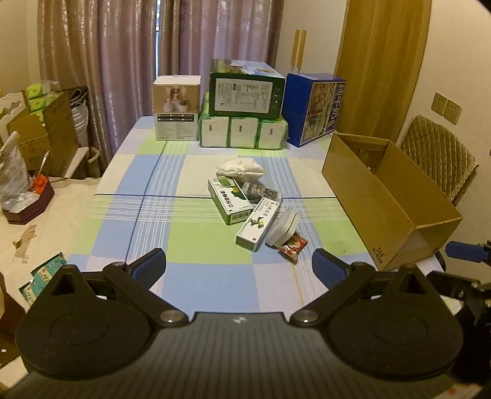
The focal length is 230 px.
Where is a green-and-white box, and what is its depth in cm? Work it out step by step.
Pixel: (230, 201)
Endpoints: (215, 205), (242, 191)
Apparent size = √((242 − 215)² + (205 − 191)²) = 30 px
True size ≈ 6.1 cm
Depth = focal length × true size / apparent size = 230 × 6.1 / 30 = 46.8 cm
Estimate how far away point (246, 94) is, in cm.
56.9
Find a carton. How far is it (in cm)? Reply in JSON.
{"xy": [176, 93], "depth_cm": 56.9}
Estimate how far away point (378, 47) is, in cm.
67.3
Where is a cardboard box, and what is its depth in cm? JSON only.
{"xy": [401, 215], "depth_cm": 31.6}
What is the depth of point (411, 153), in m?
0.838
